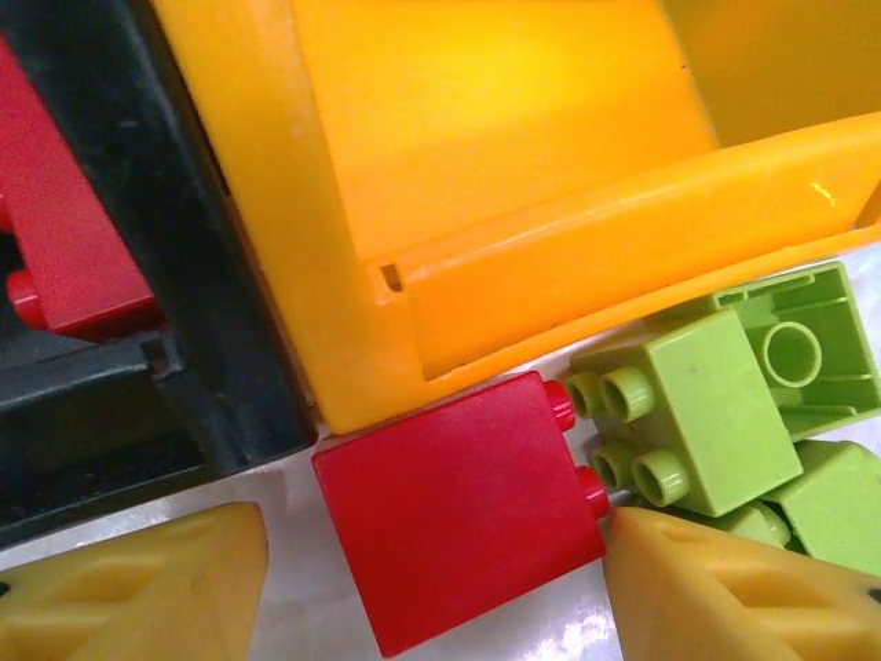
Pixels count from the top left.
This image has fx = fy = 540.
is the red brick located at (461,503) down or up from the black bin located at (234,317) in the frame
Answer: down
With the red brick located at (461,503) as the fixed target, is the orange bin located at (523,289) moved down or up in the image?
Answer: down
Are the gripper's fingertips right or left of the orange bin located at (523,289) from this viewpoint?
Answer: left
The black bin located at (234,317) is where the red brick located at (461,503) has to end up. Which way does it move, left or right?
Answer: left
